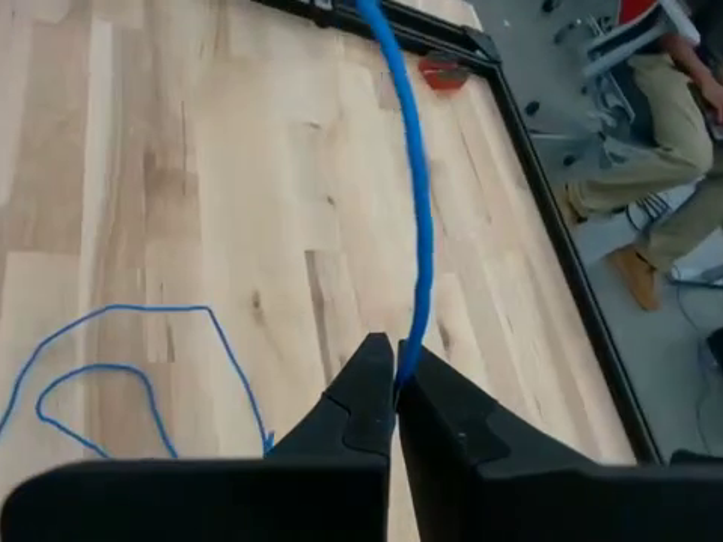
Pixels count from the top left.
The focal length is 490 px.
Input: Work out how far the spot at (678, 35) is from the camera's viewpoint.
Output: 170.2 cm
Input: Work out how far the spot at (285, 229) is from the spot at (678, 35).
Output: 188.5 cm
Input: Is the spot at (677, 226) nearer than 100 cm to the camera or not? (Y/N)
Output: N
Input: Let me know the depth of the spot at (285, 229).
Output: 44.0 cm
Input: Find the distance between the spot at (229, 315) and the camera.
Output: 37.8 cm
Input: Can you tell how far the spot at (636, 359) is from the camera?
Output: 197.1 cm
